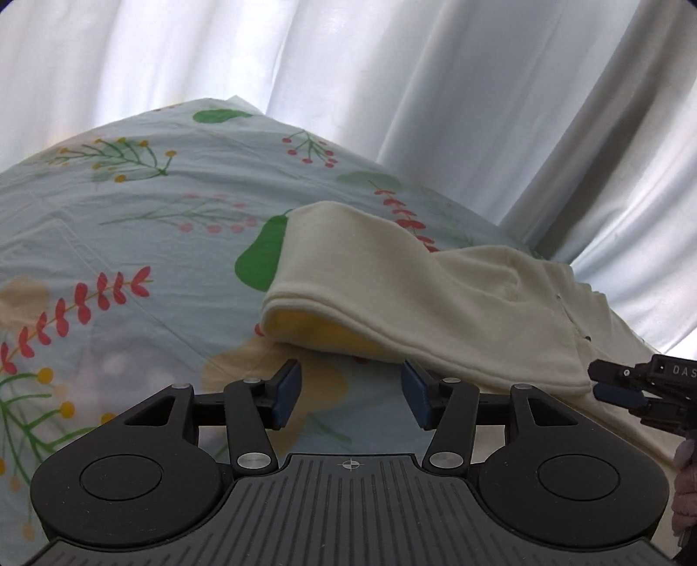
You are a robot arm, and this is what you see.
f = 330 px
Which is the more faraway one, the sheet located at (108, 244) or point (163, 362)? Format: JSON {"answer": "sheet located at (108, 244)"}
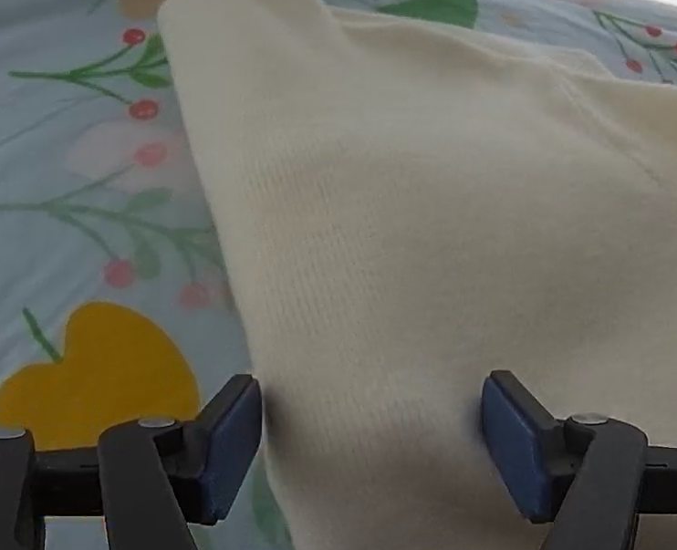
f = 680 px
Which is the more faraway one, point (57, 135) or point (659, 191)? Format: JSON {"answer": "point (57, 135)"}
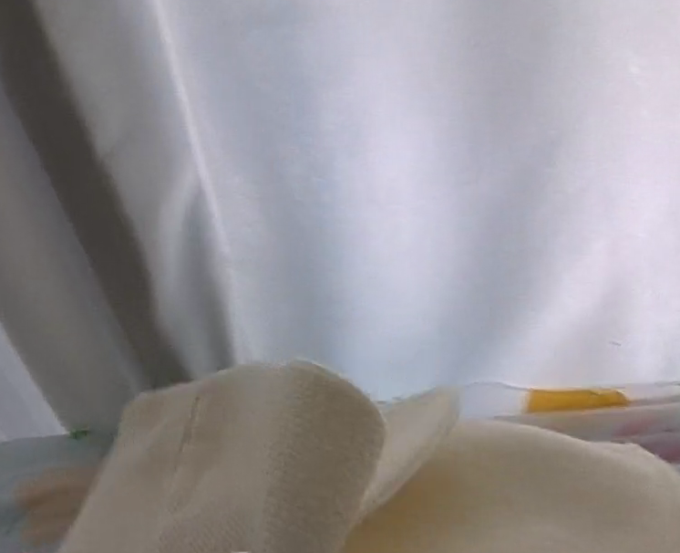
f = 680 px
Which is the more faraway one, point (135, 44) or point (648, 349)? Format: JSON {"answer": "point (648, 349)"}
